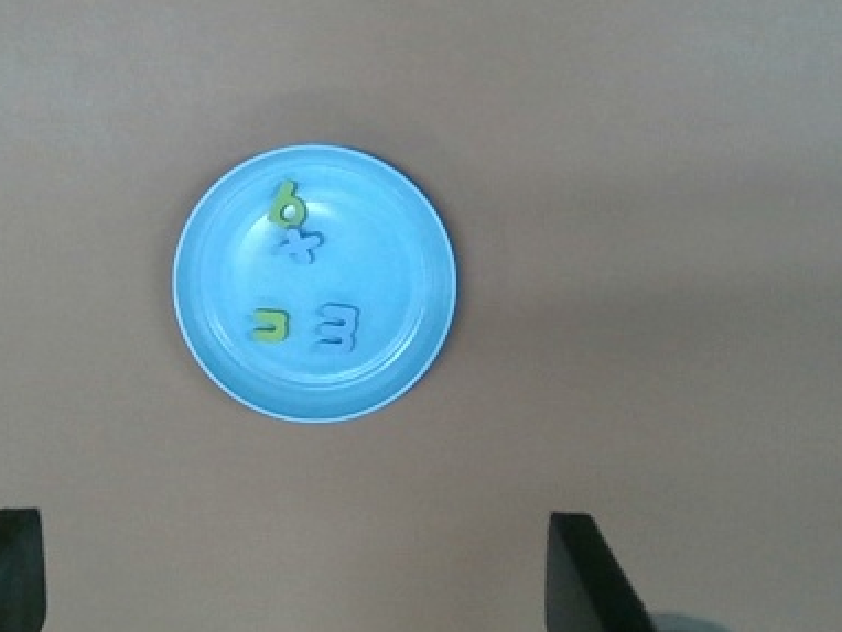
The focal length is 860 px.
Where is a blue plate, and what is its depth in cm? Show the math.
Position in the image: (314, 260)
Endpoints: (175, 284), (455, 284)
Apparent size = 455 - 175 = 280 px
True size ≈ 19.8 cm
Depth = focal length * true size / apparent size = 860 * 19.8 / 280 = 60.8 cm
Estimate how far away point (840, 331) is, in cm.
62.9
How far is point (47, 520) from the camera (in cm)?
65.5
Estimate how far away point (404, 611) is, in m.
0.662
